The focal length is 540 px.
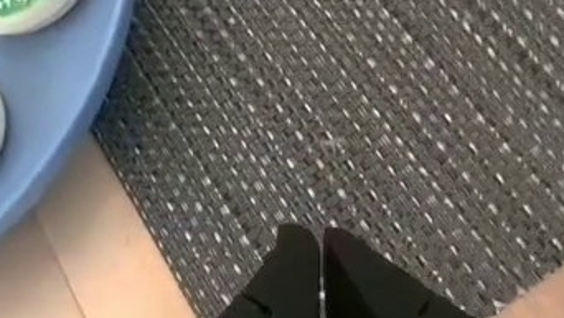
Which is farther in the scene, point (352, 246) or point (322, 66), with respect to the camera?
point (322, 66)

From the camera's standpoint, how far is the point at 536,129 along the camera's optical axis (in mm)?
139

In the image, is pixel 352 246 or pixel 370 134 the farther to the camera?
pixel 370 134

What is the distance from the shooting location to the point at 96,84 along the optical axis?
0.431 ft

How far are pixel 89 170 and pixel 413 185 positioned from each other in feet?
0.302

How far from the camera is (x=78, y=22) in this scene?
0.164 m

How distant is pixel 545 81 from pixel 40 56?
14.6 cm

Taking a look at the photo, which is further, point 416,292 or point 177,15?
point 177,15

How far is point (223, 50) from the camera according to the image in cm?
16.0

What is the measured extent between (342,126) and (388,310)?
3.24 inches

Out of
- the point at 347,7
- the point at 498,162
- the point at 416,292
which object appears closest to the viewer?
the point at 416,292

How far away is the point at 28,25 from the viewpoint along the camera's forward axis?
0.160 metres

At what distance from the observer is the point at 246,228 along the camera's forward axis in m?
0.143

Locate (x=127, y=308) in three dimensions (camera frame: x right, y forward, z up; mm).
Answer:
(-41, 143, -40)

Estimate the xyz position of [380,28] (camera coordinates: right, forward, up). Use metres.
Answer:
(0.028, 0.154, 0.037)

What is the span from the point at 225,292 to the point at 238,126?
0.046 meters

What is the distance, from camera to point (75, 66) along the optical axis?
159mm

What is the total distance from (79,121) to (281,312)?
3.34 inches

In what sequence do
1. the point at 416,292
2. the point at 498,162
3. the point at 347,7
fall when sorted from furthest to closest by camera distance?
the point at 347,7 → the point at 498,162 → the point at 416,292

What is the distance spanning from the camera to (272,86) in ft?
0.506

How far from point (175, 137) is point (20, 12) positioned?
0.060 meters

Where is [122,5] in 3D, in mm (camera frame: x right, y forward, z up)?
(-40, 134, 39)

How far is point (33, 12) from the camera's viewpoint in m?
0.157
